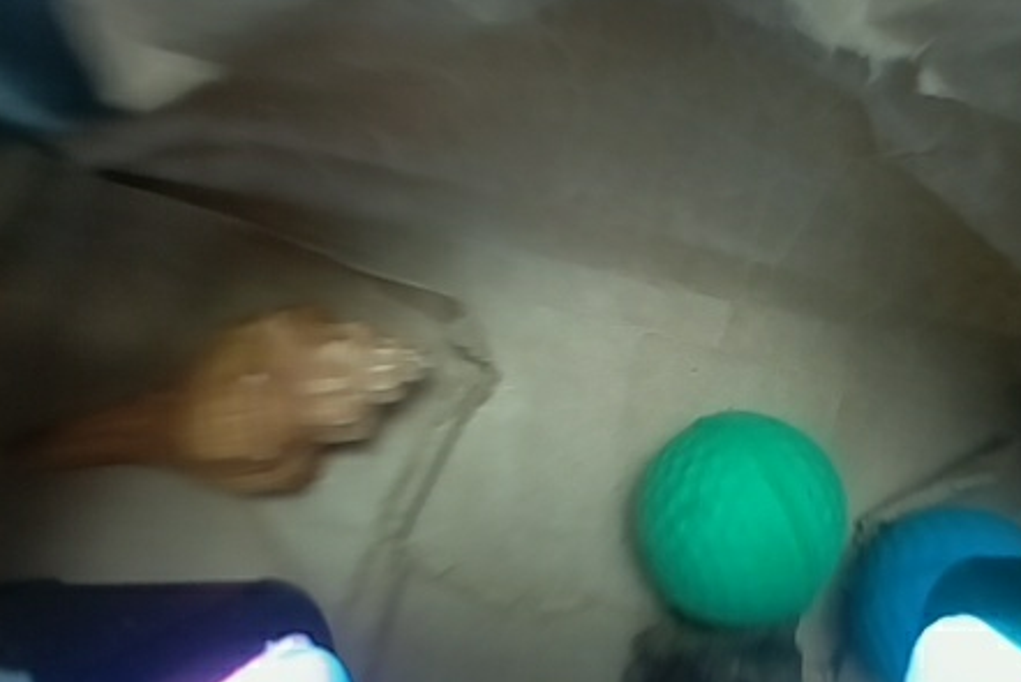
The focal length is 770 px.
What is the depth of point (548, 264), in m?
0.165
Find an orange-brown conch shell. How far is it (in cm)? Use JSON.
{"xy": [294, 382], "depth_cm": 13.4}
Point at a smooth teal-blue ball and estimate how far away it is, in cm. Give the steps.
Position in the image: (915, 549)
Edge pixels: (850, 646), (989, 514)
Size in the image = sqrt((989 - 850)^2 + (646 - 514)^2) = 192 px
Actual size ≈ 4.1 cm
Distance = focal length * actual size / size in the image = 770 * 4.1 / 192 = 16.4 cm
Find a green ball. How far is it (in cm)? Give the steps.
Position in the image: (742, 509)
Edge pixels: (742, 412), (742, 625)
Size in the image = 625 - 412 = 213 px
Actual size ≈ 4.1 cm
Distance = focal length * actual size / size in the image = 770 * 4.1 / 213 = 14.8 cm
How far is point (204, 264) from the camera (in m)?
0.156
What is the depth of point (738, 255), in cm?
16.7
